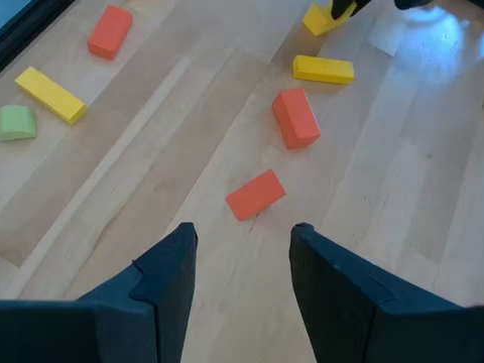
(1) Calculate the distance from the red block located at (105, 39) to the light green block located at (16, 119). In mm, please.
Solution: 132mm
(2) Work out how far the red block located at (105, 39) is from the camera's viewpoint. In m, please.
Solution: 0.366m
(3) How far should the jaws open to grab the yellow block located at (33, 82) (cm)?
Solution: 2.5cm
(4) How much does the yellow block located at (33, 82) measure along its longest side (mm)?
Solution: 75mm
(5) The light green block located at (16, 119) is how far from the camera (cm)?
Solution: 31.8cm
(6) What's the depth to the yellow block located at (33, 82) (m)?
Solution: 0.335m
